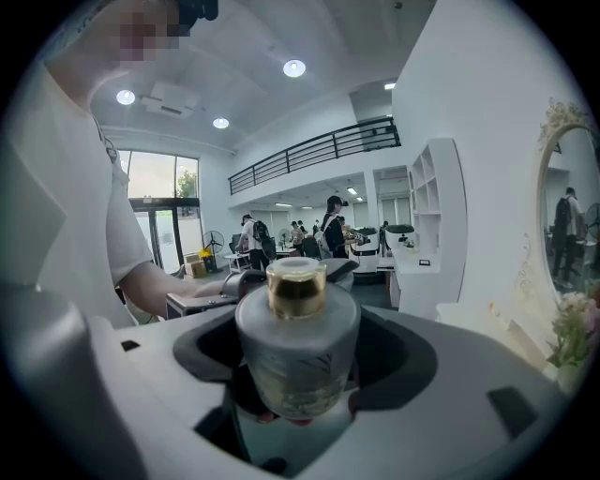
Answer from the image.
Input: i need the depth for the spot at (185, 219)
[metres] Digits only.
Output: 3.91
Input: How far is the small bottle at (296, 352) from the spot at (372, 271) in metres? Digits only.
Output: 2.69
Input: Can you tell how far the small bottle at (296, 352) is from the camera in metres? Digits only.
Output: 0.05
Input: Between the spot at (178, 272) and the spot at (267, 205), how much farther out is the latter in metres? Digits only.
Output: 3.72
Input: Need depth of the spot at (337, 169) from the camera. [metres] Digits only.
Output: 3.17
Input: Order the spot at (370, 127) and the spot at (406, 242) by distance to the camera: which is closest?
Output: spot at (406, 242)
